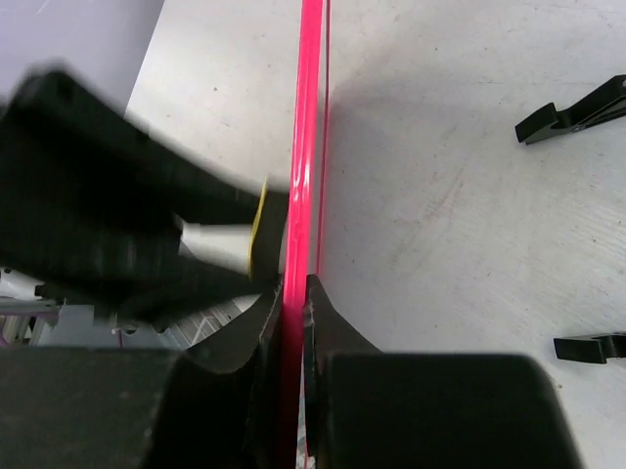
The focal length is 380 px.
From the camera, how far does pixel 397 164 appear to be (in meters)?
0.344

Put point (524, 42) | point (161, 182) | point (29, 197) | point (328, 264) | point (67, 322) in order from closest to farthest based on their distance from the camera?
point (29, 197)
point (161, 182)
point (524, 42)
point (328, 264)
point (67, 322)

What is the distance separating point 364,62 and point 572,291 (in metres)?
0.275

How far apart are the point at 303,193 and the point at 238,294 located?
74 millimetres

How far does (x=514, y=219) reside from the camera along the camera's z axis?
27.9 centimetres

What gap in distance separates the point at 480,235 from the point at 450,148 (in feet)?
0.255

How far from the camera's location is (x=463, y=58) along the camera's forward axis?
316 mm

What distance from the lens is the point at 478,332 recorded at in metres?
0.287

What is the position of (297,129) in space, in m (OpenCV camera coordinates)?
(-0.005, -0.033, 0.115)

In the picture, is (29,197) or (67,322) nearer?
(29,197)

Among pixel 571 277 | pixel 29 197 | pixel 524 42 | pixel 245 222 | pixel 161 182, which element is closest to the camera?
pixel 29 197

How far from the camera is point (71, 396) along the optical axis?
3.5cm

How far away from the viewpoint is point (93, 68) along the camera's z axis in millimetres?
684

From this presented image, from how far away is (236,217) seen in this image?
0.187 meters

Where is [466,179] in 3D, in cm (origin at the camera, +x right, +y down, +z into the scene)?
(12.2, -4.9, 30.5)

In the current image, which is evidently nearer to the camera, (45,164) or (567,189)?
(45,164)

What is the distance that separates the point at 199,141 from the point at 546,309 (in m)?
0.471

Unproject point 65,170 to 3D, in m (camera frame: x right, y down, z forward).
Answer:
(-0.104, -0.029, 0.159)

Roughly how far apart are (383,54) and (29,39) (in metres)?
0.592

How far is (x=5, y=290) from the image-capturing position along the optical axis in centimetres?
44.5

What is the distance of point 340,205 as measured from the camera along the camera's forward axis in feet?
1.242

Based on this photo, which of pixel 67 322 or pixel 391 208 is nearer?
pixel 391 208

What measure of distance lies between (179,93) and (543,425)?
2.143 feet
